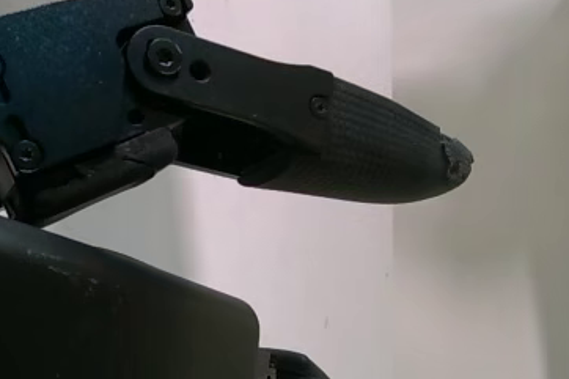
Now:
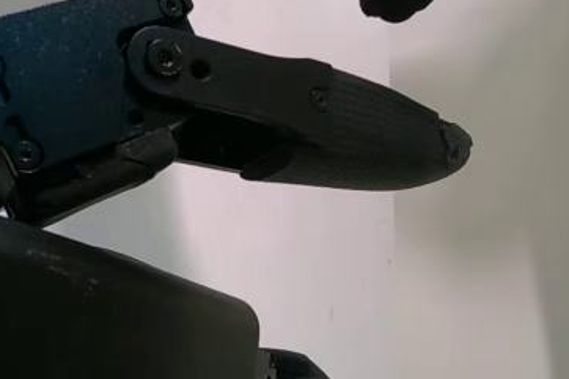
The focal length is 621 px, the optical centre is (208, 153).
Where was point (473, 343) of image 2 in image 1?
[471, 358]
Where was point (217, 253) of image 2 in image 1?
[216, 258]
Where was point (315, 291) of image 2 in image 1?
[312, 299]
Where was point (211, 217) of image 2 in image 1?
[211, 223]
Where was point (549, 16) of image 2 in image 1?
[552, 37]
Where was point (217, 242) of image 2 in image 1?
[216, 247]
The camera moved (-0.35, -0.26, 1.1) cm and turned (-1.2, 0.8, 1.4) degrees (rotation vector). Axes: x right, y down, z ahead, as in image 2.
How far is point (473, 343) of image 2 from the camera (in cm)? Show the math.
Same point in image 1: (471, 358)
Lens distortion: small
Without the rotation = (471, 358) rotated by (1.2, -0.8, -1.4) degrees = (464, 336)
Parallax in x = 464 - 473 = -9 px, too small to triangulate
Depth by eye ≈ 51.7 cm
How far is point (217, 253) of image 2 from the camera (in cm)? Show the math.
Same point in image 1: (216, 258)
Lens distortion: small
Without the rotation = (216, 258) rotated by (1.2, -0.8, -1.4) degrees = (210, 245)
Parallax in y = 245 - 253 = -8 px, too small to triangulate
Depth by eye ≈ 28.3 cm
